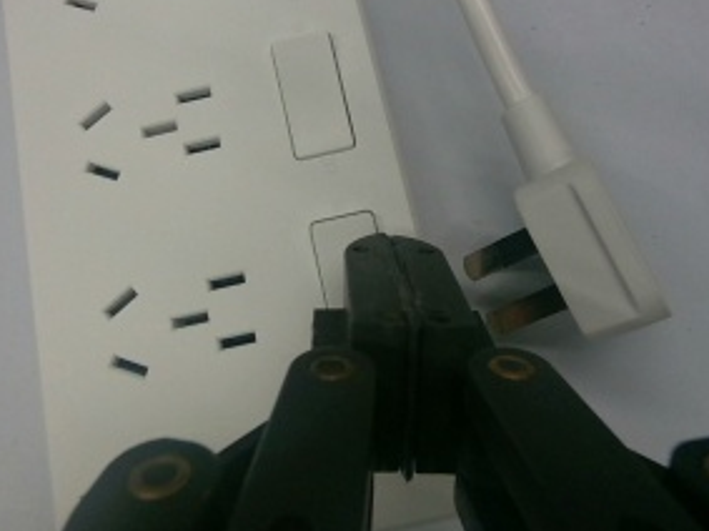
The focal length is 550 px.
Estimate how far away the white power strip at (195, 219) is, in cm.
12.1
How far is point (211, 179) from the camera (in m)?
0.120
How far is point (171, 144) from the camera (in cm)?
12.2
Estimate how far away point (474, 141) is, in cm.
14.3
